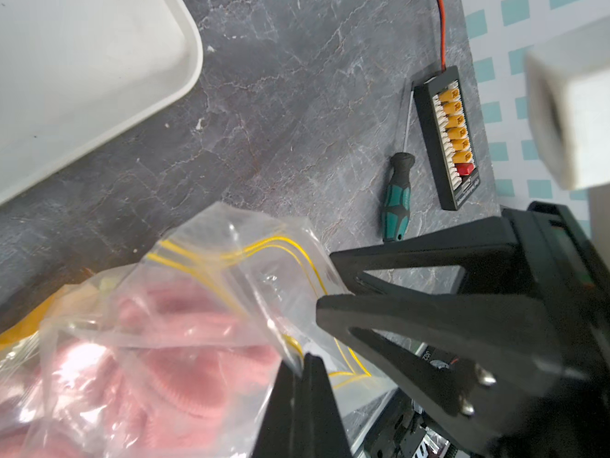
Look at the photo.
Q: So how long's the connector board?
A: around 14.1 cm
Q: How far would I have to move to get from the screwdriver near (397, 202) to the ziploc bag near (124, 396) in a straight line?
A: around 24.5 cm
